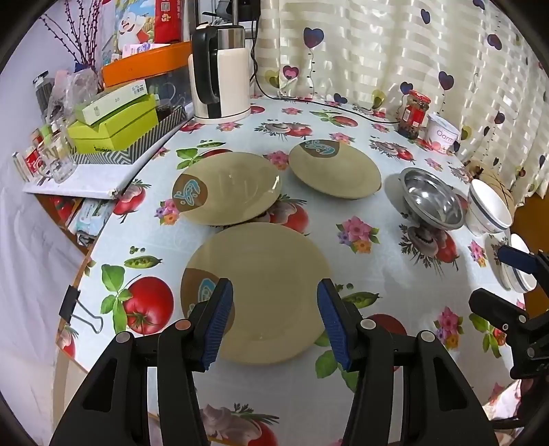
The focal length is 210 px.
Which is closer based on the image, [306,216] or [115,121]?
[306,216]

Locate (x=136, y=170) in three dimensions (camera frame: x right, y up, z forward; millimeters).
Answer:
(-267, 118, 339)

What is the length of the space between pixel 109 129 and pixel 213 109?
0.751ft

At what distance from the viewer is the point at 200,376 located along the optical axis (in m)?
0.146

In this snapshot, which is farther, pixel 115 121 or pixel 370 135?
pixel 370 135

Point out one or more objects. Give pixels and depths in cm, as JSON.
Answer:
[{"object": "table", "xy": [377, 274], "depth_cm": 21.2}, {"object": "black-and-white electric kettle", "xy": [220, 75], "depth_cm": 33.8}]

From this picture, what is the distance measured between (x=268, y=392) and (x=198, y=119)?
0.515m

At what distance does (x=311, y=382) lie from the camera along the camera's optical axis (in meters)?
0.147

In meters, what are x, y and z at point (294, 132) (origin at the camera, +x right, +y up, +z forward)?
(0.045, 0.202, 0.399)

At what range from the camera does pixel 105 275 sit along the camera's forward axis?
19.9 cm

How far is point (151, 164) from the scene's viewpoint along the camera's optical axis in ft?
1.065

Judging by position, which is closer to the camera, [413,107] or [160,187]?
[160,187]

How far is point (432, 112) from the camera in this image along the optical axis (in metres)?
0.470

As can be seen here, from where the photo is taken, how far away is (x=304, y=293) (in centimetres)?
19.5

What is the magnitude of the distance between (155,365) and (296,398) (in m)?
0.135

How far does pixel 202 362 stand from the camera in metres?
0.062

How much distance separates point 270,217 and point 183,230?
11.0 centimetres

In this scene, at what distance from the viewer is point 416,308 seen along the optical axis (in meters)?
0.185
